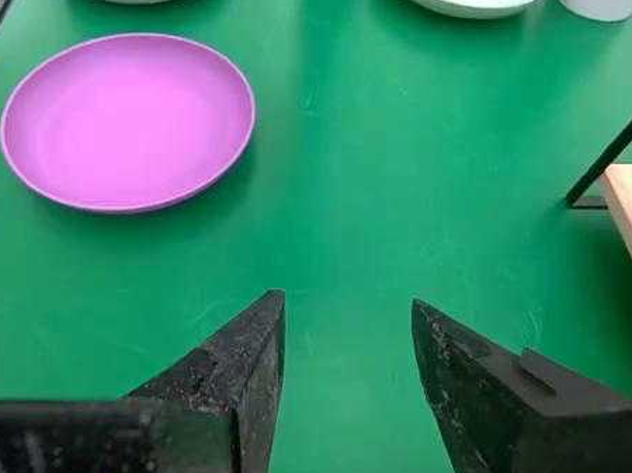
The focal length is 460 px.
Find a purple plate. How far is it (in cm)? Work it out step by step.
Location: (125, 125)
Endpoints: (2, 123), (253, 123)
Span in pixels = 253 - 2 = 251 px
Actual span ~ 18.7 cm
Distance = focal length * actual span / span in pixels = 460 * 18.7 / 251 = 34.3 cm
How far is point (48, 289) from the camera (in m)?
0.298
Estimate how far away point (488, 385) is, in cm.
6.9
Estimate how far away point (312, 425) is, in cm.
26.5
